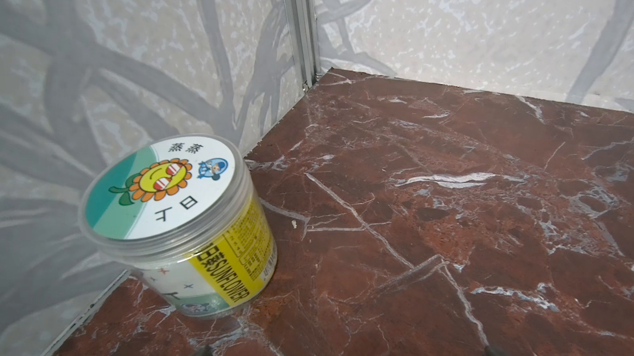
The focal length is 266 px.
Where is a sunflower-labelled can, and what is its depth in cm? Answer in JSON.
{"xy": [175, 228], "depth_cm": 12.5}
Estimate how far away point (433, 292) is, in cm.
19.0
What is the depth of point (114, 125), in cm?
23.0
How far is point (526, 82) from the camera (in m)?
0.363
